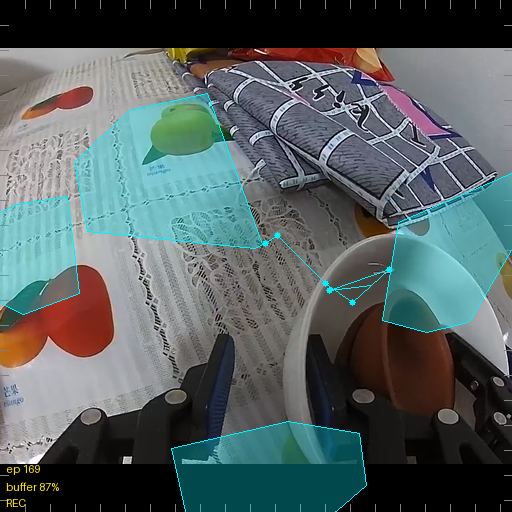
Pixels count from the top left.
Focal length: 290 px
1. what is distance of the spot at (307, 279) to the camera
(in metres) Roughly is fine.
0.17 m
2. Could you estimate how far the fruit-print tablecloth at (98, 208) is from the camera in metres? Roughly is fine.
0.16 m
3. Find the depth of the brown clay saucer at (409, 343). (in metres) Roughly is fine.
0.13 m
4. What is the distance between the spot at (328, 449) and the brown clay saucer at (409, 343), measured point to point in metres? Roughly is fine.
0.08 m
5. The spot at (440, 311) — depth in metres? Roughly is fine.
0.13 m
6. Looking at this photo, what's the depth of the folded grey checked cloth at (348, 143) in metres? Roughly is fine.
0.15 m
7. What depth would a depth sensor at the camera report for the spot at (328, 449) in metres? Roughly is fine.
0.06 m
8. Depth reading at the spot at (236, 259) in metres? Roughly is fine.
0.16 m
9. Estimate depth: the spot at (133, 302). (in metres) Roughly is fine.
0.14 m
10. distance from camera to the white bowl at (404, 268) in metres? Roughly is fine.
0.13 m
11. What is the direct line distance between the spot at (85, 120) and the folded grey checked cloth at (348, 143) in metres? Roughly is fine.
0.22 m
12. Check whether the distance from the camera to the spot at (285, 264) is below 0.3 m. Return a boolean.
true
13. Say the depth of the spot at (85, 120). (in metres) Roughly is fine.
0.21 m
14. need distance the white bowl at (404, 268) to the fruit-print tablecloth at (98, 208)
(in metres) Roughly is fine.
0.18 m
